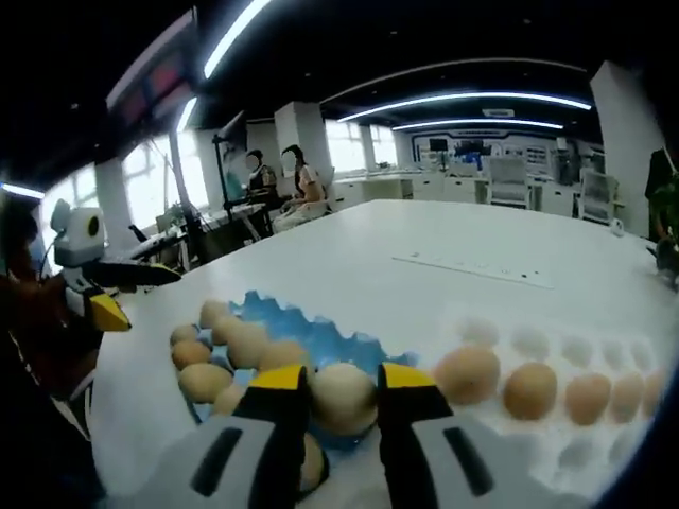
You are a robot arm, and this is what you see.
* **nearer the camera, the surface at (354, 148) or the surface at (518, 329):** the surface at (518, 329)
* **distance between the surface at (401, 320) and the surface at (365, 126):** 21.8 feet
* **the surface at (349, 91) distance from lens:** 11.1 feet
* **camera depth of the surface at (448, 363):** 0.4 feet
